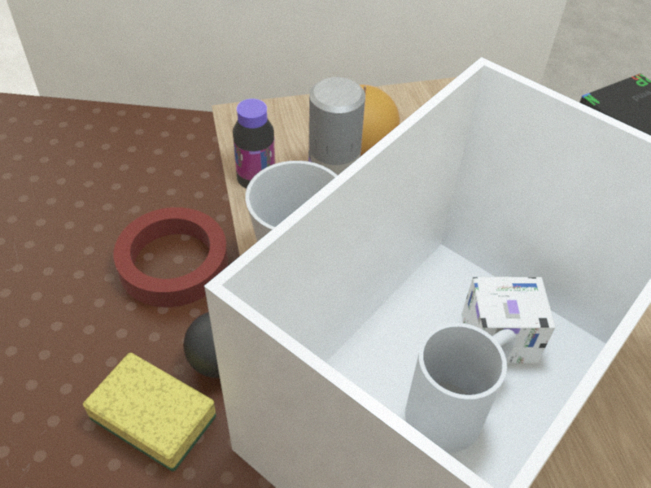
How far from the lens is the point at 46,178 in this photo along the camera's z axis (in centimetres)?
76.5

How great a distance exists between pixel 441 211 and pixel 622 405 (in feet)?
0.758

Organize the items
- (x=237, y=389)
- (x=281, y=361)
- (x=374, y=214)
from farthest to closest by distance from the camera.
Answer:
(x=374, y=214)
(x=237, y=389)
(x=281, y=361)

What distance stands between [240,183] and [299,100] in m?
0.162

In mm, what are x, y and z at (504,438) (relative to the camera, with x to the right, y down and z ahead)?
(148, 161, 580)

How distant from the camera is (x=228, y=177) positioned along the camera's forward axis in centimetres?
77.3

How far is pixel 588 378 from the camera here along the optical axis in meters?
0.371

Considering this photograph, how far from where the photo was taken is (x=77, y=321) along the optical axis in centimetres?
64.6

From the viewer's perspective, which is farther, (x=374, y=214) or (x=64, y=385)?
(x=64, y=385)

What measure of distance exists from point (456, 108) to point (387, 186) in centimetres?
8.9

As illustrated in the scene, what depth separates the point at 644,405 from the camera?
607 millimetres

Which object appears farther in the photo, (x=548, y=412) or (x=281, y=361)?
(x=548, y=412)

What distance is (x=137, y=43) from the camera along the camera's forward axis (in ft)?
3.533

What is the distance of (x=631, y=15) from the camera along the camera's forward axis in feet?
7.017

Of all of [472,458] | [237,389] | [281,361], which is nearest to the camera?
[281,361]

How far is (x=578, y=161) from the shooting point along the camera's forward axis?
1.789ft

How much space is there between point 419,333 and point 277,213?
0.176m

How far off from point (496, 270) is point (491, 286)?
0.258 ft

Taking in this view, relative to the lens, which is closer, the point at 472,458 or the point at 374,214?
the point at 374,214

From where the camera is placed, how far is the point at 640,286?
57.7cm

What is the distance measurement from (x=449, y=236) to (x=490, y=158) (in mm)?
118

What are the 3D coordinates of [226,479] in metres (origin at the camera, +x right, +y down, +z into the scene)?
(-0.078, 0.186, 0.554)

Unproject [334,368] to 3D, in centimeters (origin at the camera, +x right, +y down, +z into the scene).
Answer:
(0.8, 10.9, 61.8)
